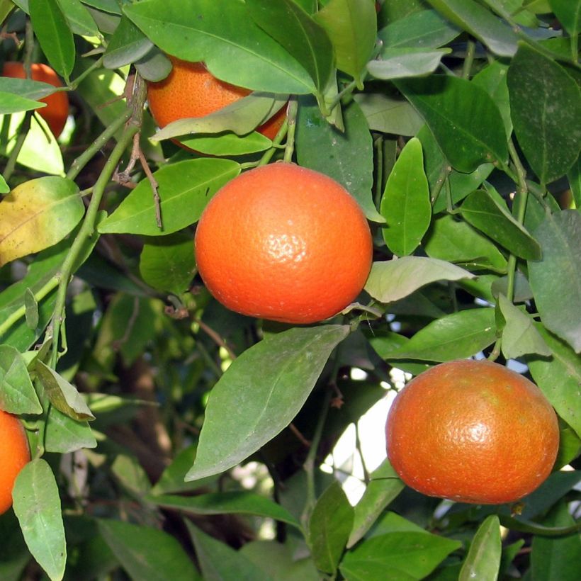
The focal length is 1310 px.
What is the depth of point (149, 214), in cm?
52.6
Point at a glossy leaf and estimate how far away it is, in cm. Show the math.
Location: (261, 395)
Edges: (187, 478), (326, 325)
Span in the image = √((326 - 187)² + (478 - 325)²) = 207 px
True span ≈ 8.1 cm
Distance from the camera = focal length × true span / span in the image = 1310 × 8.1 / 207 = 51.3 cm
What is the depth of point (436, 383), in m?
0.507
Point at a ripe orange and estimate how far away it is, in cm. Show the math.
Location: (283, 245)
Edges: (195, 232), (370, 258)
Span in the image = √((370 - 195)² + (258 - 232)²) = 177 px
True span ≈ 6.5 cm
Distance from the camera = focal length × true span / span in the image = 1310 × 6.5 / 177 = 48.1 cm
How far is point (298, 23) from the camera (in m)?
0.475
